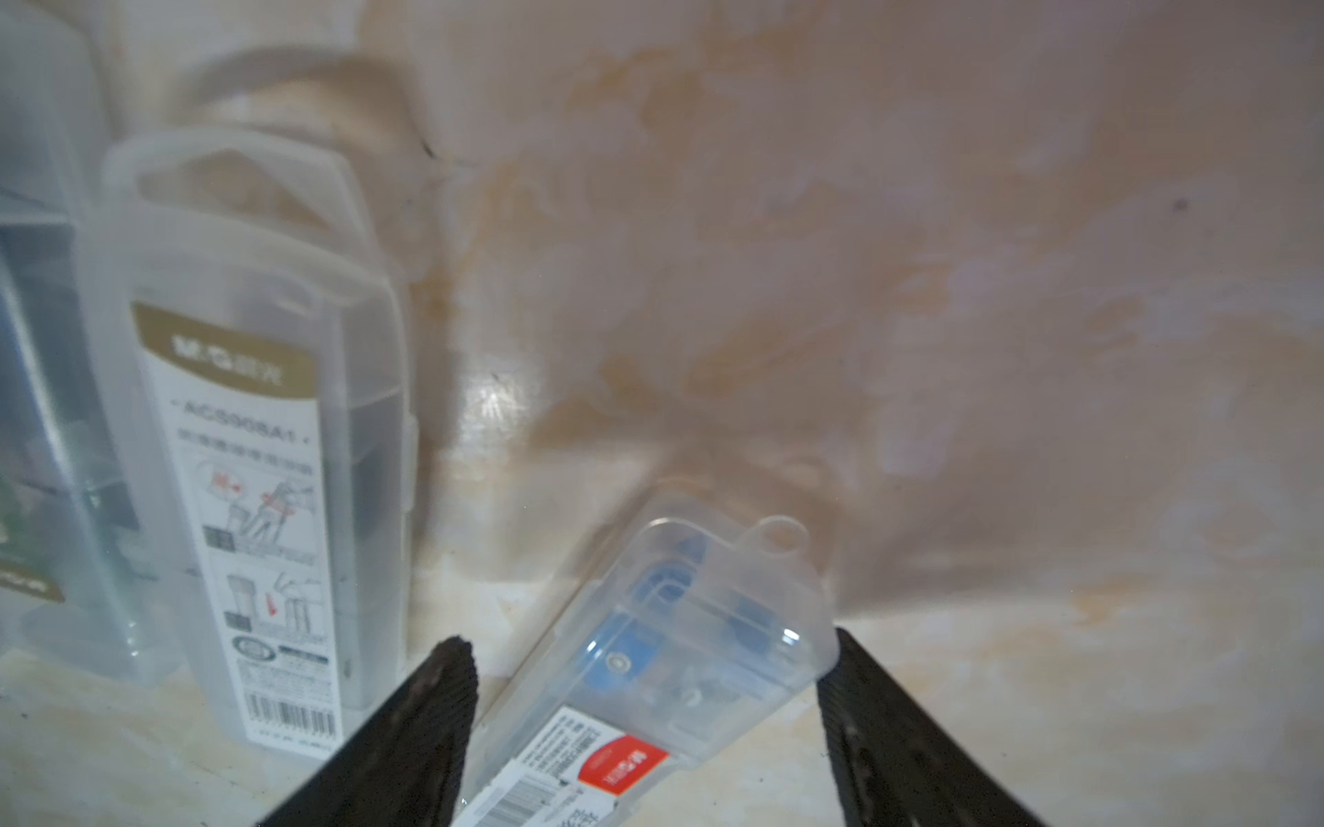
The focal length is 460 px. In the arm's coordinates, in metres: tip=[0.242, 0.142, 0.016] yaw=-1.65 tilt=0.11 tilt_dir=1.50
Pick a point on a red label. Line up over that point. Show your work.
Red label: at (627, 759)
Going straight down, the gripper lands at: (654, 615)
Error right in the image ~ -0.004 m
Error up in the image ~ -0.021 m
Image right, in the arm's axes = (cos(yaw), sin(yaw)) = (cos(-1.65), sin(-1.65)) = (-0.079, -0.997)
Image up, in the arm's axes = (-sin(yaw), cos(yaw)) = (0.997, -0.079)
Move = error right * image right + error up * image up = -0.004 * (-0.079, -0.997) + (-0.021) * (0.997, -0.079) = (-0.021, 0.006) m
Target = tip + move = (0.242, 0.142) + (-0.021, 0.006) = (0.221, 0.148) m
Distance to move = sqrt((-0.021)**2 + 0.006**2) = 0.022 m
Lined up before the move (within 0.02 m)? 0.022 >= 0.02, so no
